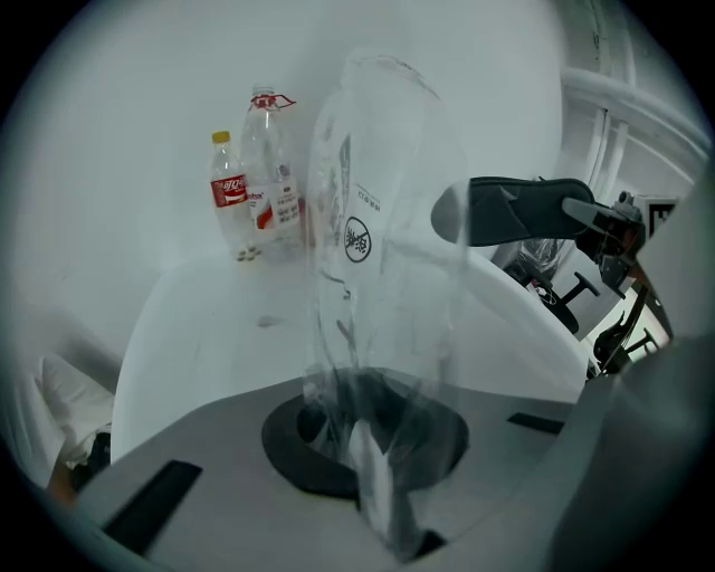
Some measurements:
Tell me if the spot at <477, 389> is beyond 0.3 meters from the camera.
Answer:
No
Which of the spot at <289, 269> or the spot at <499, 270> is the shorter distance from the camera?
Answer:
The spot at <289, 269>
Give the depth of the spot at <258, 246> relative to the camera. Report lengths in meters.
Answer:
0.31 meters
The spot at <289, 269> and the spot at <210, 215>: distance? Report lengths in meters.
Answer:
0.20 meters
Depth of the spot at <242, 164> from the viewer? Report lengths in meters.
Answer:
0.22 meters
